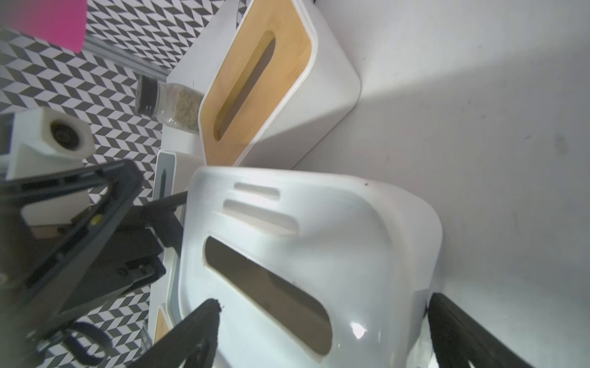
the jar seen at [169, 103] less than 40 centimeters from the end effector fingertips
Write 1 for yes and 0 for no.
1
